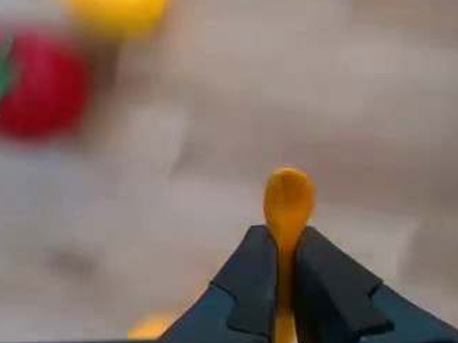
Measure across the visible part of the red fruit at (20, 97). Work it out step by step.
True span ≈ 5.7 cm
Opposite edges: (13, 136), (34, 33)
Span in pixels = √((34 - 13)² + (136 - 33)²) = 105 px
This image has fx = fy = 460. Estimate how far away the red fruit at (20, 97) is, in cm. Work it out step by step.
Depth = focal length · true span / span in pixels = 460 · 5.7 / 105 = 25.0 cm
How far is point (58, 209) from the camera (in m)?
0.298
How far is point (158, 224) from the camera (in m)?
0.286
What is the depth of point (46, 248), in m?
0.300
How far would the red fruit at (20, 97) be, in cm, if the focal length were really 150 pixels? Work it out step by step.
Depth = focal length · true span / span in pixels = 150 · 5.7 / 105 = 8.1 cm
